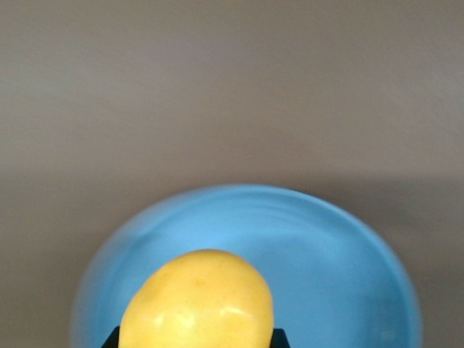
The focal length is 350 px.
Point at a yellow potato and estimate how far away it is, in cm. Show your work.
Pixel: (197, 324)
Endpoints: (119, 341), (269, 341)
Size in the image = 269 - 119 = 150 px
Actual size ≈ 5.8 cm
Distance = focal length · actual size / size in the image = 350 · 5.8 / 150 = 13.5 cm
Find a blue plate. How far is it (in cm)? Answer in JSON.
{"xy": [345, 299], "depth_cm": 21.2}
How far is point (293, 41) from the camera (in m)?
0.195
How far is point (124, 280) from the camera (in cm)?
21.2
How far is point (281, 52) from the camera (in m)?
0.197
